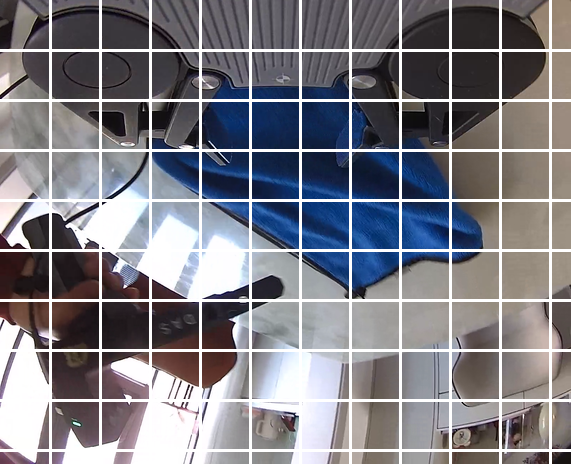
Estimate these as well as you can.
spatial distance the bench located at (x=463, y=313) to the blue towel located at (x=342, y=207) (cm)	29
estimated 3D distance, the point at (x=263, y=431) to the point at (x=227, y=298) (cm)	230
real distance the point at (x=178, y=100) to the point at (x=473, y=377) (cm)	109
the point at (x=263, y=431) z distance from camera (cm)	172
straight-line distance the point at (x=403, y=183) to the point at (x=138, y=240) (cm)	30
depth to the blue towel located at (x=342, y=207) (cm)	21
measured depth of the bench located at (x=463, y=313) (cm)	32
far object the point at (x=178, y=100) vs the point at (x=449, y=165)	point at (x=449, y=165)
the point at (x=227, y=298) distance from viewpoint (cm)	16
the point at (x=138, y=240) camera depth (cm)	31
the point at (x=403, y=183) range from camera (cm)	17
